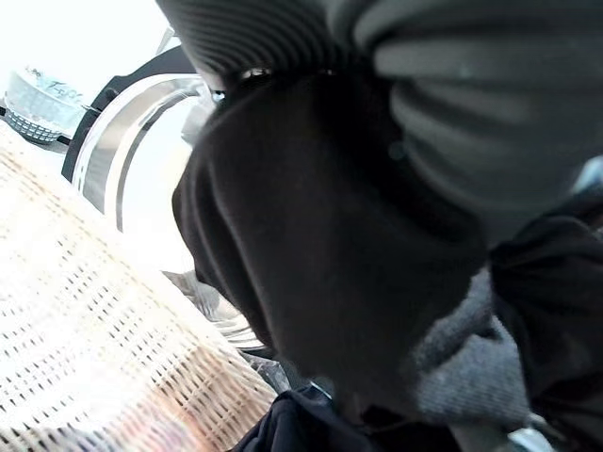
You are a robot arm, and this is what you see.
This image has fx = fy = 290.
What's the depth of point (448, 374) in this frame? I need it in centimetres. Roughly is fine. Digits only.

8

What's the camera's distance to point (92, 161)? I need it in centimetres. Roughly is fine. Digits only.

39

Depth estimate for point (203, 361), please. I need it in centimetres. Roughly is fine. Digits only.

22

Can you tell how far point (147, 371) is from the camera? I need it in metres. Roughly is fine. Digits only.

0.21

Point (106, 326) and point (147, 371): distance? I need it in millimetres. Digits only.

46

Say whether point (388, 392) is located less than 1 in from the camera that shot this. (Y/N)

N

